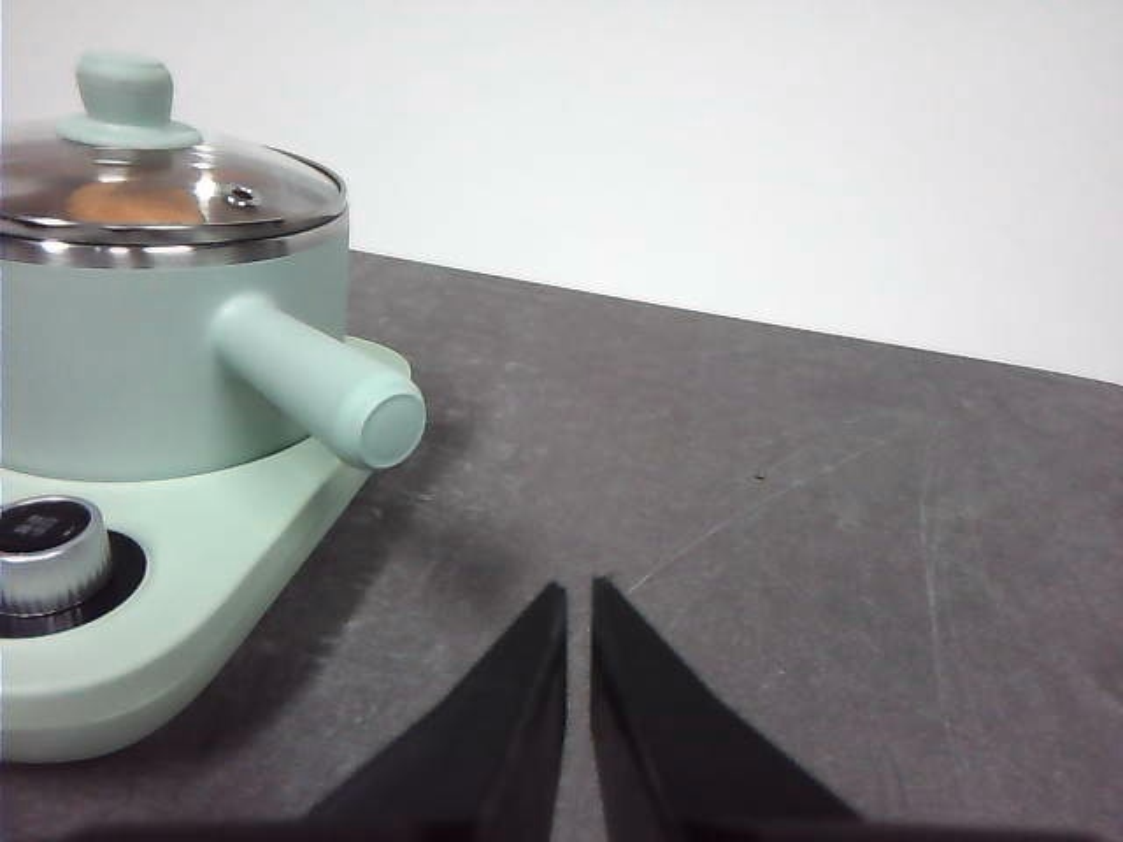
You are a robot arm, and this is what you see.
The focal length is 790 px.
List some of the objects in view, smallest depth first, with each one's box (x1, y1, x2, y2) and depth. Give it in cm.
green pot: [0, 54, 425, 481], 25.6 cm
glass pot lid: [0, 53, 346, 246], 26.8 cm

